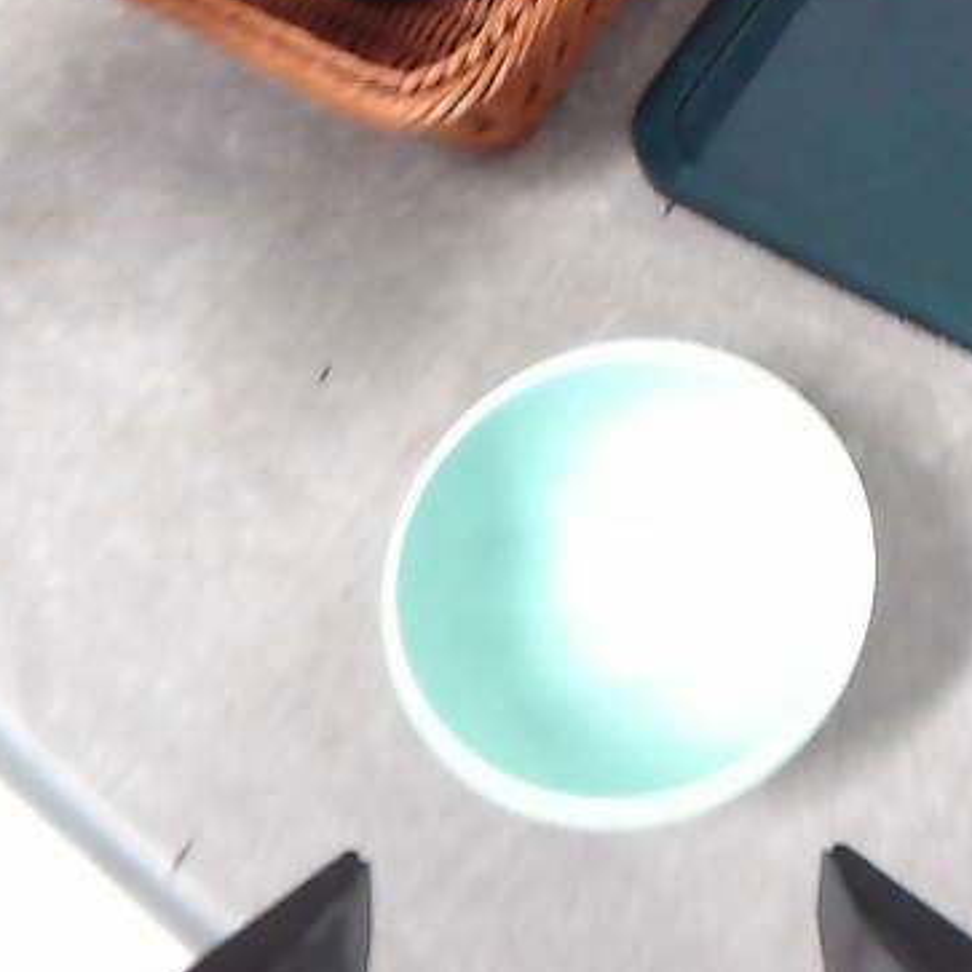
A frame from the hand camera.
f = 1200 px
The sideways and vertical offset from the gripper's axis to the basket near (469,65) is 3.3 centimeters left and 8.8 centimeters up.
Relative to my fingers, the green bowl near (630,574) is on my right.
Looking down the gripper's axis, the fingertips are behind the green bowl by 22.1 centimeters.
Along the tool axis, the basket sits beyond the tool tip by 26.0 centimeters.
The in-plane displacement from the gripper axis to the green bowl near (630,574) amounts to 1.2 centimeters right and 4.7 centimeters down.
